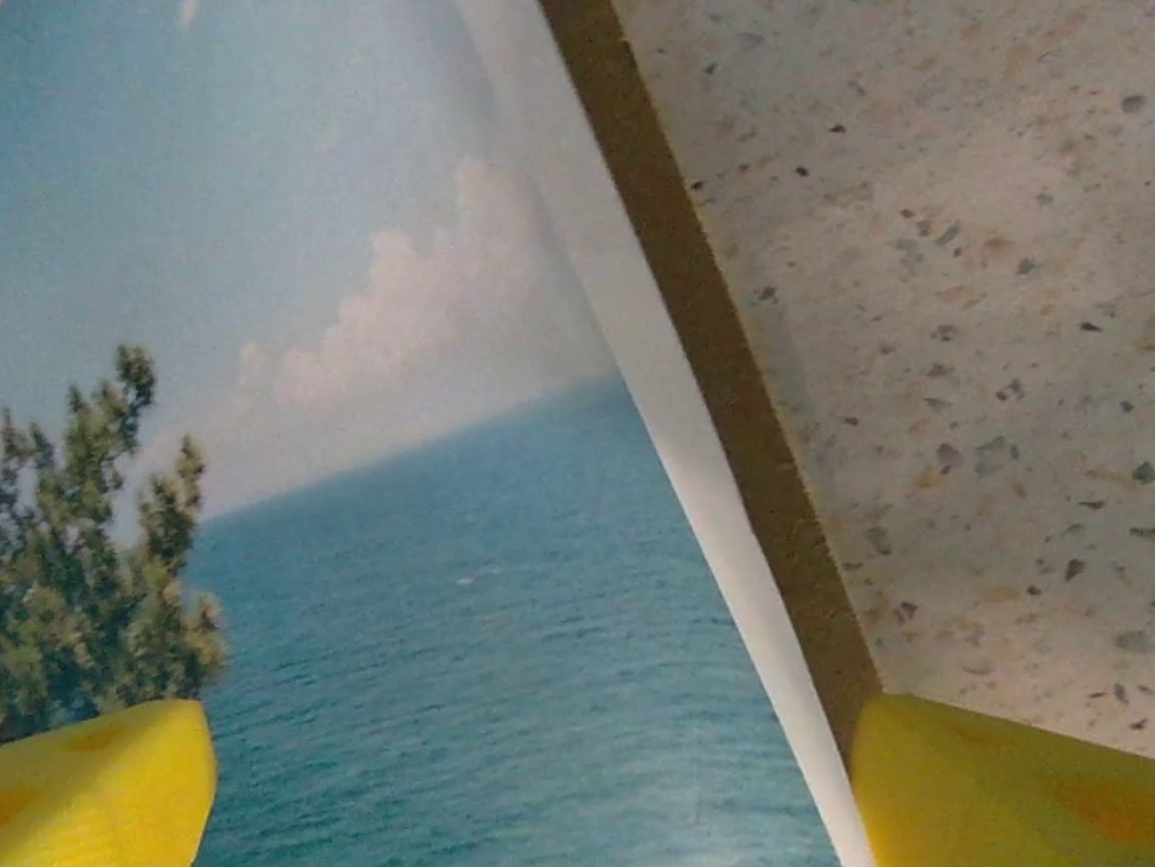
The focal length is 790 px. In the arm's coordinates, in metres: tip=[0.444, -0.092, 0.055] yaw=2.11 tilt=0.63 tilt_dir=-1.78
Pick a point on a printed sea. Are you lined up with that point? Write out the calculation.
Printed sea: pixel (435, 637)
Where the gripper would land if lowered vertically: (649, 643)
Error right in the picture: about -0.044 m
Error up in the picture: about -0.005 m
Picture right, in the arm's axes = (cos(yaw), sin(yaw)) = (cos(2.11), sin(2.11)) = (-0.513, 0.858)
Picture up, in the arm's axes = (-sin(yaw), cos(yaw)) = (-0.858, -0.513)
Move = error right * picture right + error up * picture up = -0.044 * (-0.513, 0.858) + (-0.005) * (-0.858, -0.513) = (0.027, -0.035) m
Goal = tip + move = (0.444, -0.092) + (0.027, -0.035) = (0.471, -0.127) m
Length of the move = sqrt(0.027^2 + (-0.035)^2) = 0.044 m
Lined up (within 0.02 m)? 0.044 >= 0.02, so no
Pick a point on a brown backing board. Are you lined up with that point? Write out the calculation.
Brown backing board: pixel (715, 359)
Where the gripper would land if lowered vertically: (649, 643)
Error right in the picture: about 0.011 m
Error up in the picture: about 0.046 m
Picture right, in the arm's axes = (cos(yaw), sin(yaw)) = (cos(2.11), sin(2.11)) = (-0.513, 0.858)
Picture up, in the arm's axes = (-sin(yaw), cos(yaw)) = (-0.858, -0.513)
Move = error right * picture right + error up * picture up = 0.011 * (-0.513, 0.858) + 0.046 * (-0.858, -0.513) = (-0.045, -0.014) m
Goal = tip + move = (0.444, -0.092) + (-0.045, -0.014) = (0.399, -0.106) m
Length of the move = sqrt((-0.045)^2 + (-0.014)^2) = 0.047 m
Lined up (within 0.02 m)? 0.047 >= 0.02, so no
